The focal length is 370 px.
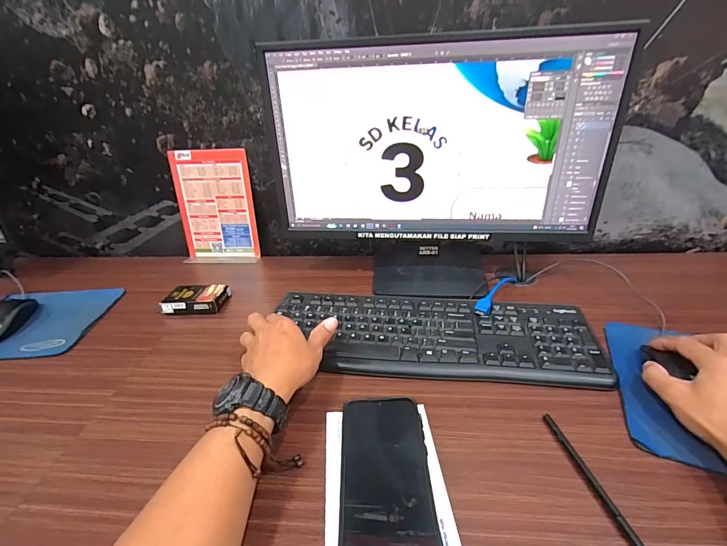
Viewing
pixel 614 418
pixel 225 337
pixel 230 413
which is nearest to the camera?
pixel 230 413

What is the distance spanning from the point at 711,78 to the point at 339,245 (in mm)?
671

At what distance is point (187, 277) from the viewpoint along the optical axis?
2.349 ft

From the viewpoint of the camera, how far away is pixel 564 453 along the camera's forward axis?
36.0cm

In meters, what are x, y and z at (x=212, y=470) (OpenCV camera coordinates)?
(-0.115, 0.151, 0.285)

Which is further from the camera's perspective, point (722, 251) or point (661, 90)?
point (722, 251)

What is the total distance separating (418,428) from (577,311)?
1.003ft

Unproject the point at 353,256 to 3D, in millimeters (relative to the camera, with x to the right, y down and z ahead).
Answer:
(-19, -34, 753)

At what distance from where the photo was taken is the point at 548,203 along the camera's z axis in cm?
57.2

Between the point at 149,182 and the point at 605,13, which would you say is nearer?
the point at 605,13

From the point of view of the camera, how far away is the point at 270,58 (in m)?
0.526

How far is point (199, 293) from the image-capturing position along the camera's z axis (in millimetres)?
612

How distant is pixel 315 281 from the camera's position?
0.680 m

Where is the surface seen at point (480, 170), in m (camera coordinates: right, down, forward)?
(0.177, -0.154, 0.564)

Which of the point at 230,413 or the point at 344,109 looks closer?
the point at 230,413

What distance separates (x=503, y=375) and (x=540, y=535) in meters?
0.167

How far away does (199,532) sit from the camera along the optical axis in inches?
10.08

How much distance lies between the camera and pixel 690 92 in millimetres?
597

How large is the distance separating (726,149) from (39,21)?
117.5cm

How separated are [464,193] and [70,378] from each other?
600mm

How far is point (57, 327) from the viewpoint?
1.857 feet

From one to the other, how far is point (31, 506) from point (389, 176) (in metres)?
0.556

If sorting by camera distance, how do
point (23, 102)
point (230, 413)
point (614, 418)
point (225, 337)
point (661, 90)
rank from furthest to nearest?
point (23, 102)
point (661, 90)
point (225, 337)
point (614, 418)
point (230, 413)
